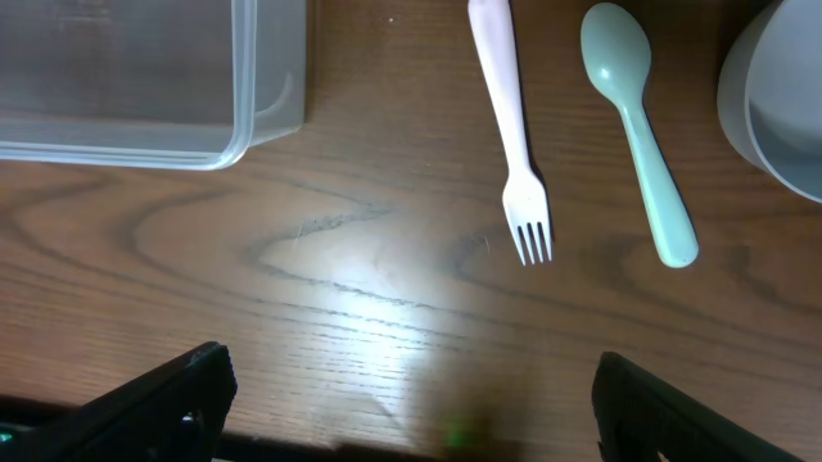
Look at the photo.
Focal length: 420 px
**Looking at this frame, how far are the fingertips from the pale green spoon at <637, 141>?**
211 mm

